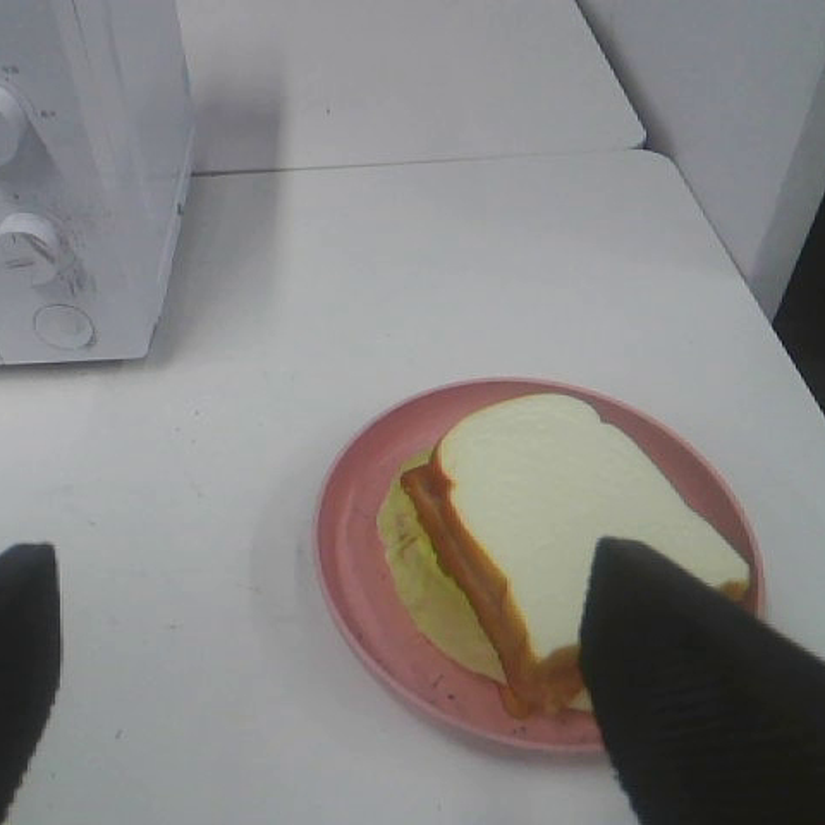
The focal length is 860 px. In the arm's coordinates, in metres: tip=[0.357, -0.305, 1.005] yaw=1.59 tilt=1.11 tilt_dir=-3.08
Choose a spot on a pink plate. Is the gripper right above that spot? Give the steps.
Pink plate: at (348, 550)
Spot straight below the gripper: below the picture
Offset right in the picture: about 0.002 m
Offset up in the picture: about 0.171 m
Picture right, in the arm's axes = (cos(yaw), sin(yaw)) = (cos(1.59), sin(1.59)) = (-0.019, 1.000)
Picture up, in the arm's axes = (-sin(yaw), cos(yaw)) = (-1.000, -0.019)
Move = offset right * picture right + offset up * picture up = 0.002 * (-0.019, 1.000) + 0.171 * (-1.000, -0.019) = (-0.171, -0.001) m
New position = tip + move = (0.357, -0.305) + (-0.171, -0.001) = (0.186, -0.306) m
Distance to move = sqrt((-0.171)^2 + (-0.001)^2) = 0.171 m
Lined up (within 0.02 m)? 0.171 >= 0.02, so no
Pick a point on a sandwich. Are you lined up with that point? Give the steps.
Sandwich: at (569, 523)
Spot straight below the gripper: below the picture
Offset right in the picture: about 0.103 m
Offset up in the picture: about 0.156 m
Picture right, in the arm's axes = (cos(yaw), sin(yaw)) = (cos(1.59), sin(1.59)) = (-0.019, 1.000)
Picture up, in the arm's axes = (-sin(yaw), cos(yaw)) = (-1.000, -0.019)
Move = offset right * picture right + offset up * picture up = 0.103 * (-0.019, 1.000) + 0.156 * (-1.000, -0.019) = (-0.158, 0.100) m
New position = tip + move = (0.357, -0.305) + (-0.158, 0.100) = (0.199, -0.205) m
Distance to move = sqrt((-0.158)^2 + 0.100^2) = 0.187 m
Lined up (within 0.02 m)? 0.187 >= 0.02, so no
